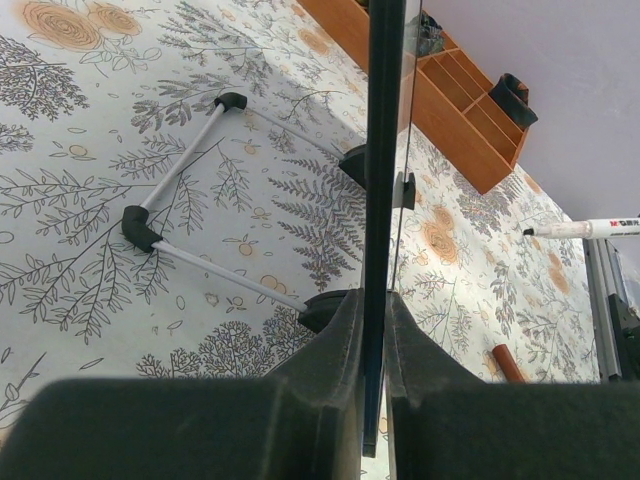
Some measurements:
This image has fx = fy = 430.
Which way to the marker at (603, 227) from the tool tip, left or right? Right, no doubt.
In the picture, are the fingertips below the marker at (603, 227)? Yes.
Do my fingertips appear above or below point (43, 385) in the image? The fingertips appear above point (43, 385) in the image.
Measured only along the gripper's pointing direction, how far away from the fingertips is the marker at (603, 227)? 6.5 centimetres along the approach axis.
